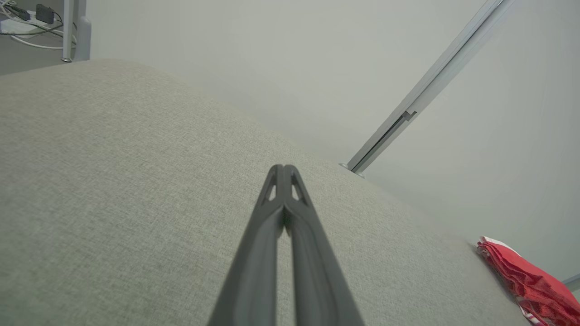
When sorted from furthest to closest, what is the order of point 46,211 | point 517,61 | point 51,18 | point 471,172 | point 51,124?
point 51,18
point 471,172
point 517,61
point 51,124
point 46,211

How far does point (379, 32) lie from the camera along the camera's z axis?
580mm

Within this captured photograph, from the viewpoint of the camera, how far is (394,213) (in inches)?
15.91

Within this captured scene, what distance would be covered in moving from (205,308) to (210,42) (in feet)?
2.30

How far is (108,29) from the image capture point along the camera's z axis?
69.6 cm

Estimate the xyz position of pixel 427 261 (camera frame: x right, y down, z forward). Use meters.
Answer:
(0.211, 0.161, 0.333)

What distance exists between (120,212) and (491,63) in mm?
838

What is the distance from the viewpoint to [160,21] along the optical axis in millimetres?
657

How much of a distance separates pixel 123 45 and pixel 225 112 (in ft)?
1.93

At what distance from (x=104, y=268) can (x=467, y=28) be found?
814 millimetres

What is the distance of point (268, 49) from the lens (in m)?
0.65

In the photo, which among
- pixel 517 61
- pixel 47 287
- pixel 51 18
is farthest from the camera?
pixel 51 18

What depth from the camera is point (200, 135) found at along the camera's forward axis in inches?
12.16

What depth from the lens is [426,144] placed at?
0.71 meters

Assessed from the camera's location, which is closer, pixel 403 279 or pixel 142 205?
pixel 142 205

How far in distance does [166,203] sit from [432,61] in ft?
2.31

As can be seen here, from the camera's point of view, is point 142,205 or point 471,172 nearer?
point 142,205

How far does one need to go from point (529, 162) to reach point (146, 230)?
1.01 m

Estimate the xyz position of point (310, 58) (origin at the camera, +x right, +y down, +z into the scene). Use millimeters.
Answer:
(63, -285, 639)

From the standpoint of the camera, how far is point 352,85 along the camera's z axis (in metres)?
0.66

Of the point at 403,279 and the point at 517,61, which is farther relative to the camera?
the point at 517,61

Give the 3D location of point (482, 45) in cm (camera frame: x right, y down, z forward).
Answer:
(50.4, -29.0, 55.3)

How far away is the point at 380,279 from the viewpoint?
25.7cm
